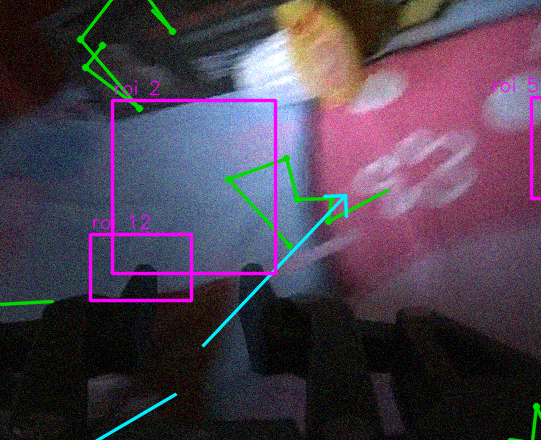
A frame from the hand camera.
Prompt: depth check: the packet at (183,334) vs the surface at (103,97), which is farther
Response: the surface at (103,97)

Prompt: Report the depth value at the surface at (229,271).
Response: 19.5cm

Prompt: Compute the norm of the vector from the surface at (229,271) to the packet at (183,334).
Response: 2.9cm

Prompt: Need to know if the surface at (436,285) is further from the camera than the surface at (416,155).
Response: no

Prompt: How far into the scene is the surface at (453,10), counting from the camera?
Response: 23.5cm

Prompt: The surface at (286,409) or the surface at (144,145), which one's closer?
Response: the surface at (286,409)

